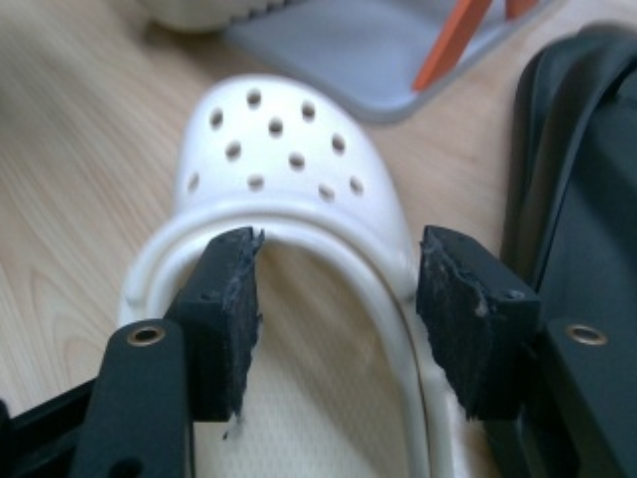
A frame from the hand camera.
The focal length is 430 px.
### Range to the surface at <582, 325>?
Approximately 71 millimeters

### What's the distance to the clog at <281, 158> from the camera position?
Approximately 162 millimeters

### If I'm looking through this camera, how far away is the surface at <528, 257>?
Approximately 179 millimeters

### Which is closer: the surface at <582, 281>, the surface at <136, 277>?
The surface at <136, 277>

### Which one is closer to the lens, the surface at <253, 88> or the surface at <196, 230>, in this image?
The surface at <196, 230>

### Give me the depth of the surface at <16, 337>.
Approximately 196 millimeters

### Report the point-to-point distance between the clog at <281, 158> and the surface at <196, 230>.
Approximately 61 millimeters

